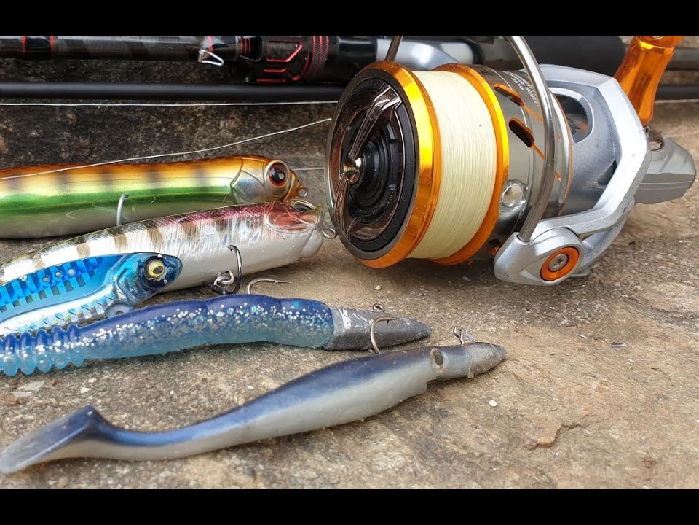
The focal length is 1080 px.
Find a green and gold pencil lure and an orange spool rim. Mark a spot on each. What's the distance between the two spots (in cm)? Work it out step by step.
Green and gold pencil lure: at (100, 195), depth ~ 33.2 cm
Orange spool rim: at (424, 165), depth ~ 28.5 cm
Difference across the image ~ 9.1 cm
Depth difference = 33.2 - 28.5 = 4.7 cm
Total distance = sqrt(difference across the image**2 + depth difference**2) = sqrt(9.1**2 + 4.7**2) = 10.2 cm
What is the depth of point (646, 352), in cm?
29.6
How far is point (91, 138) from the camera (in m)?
0.37
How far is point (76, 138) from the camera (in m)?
0.37
